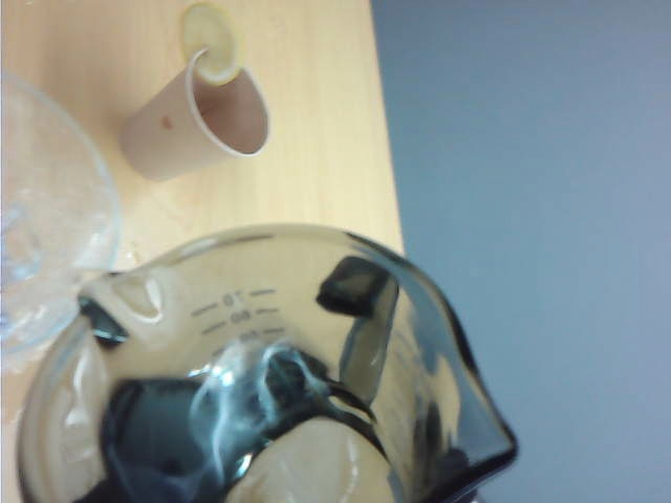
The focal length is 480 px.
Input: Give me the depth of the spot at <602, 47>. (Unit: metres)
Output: 0.628 metres.
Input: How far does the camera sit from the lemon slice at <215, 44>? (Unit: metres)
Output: 0.318 metres.
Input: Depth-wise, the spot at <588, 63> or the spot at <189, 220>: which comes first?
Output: The spot at <189, 220>.
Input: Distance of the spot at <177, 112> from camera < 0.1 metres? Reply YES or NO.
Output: NO.
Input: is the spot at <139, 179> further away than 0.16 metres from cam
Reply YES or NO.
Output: YES.
